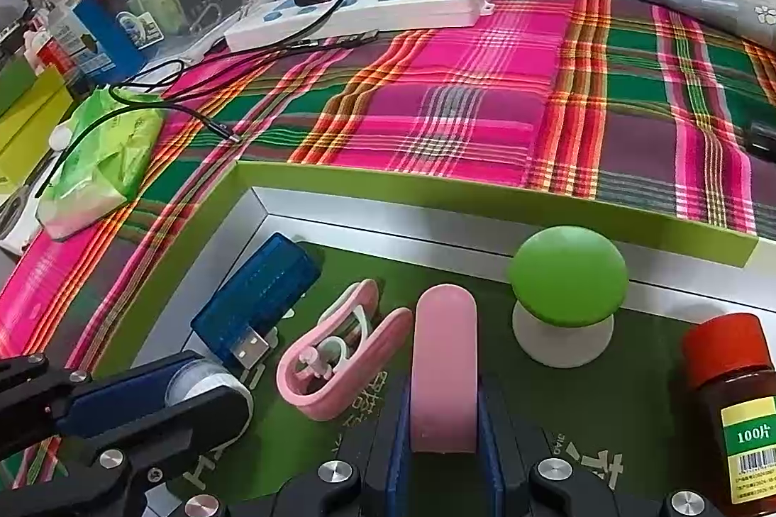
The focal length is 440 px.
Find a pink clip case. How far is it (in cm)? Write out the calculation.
Position in the image: (444, 369)
Edges: (444, 284), (444, 453)
Size in pixels = 453 − 284 = 169 px
Physical size ≈ 4.8 cm
Distance from the camera = focal length × physical size / size in pixels = 440 × 4.8 / 169 = 12.5 cm
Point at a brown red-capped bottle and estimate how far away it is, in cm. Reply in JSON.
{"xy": [745, 418], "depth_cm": 8.3}
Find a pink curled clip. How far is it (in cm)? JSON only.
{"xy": [346, 366], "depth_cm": 12.5}
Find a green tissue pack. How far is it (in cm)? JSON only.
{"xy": [100, 155], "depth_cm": 22.4}
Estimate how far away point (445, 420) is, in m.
0.108
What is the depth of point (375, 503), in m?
0.072
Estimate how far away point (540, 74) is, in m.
0.238
